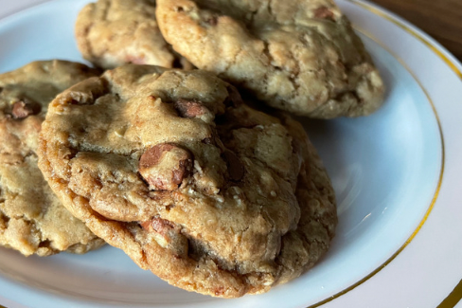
Where along the depth axis is the chocolate chip at (165, 166), counting from the camera? about 156mm
What's the depth to point (250, 90)? about 192mm
Camera-to-point (456, 231) range? about 177mm
How far away from the viewer does point (453, 115) sit? about 209mm
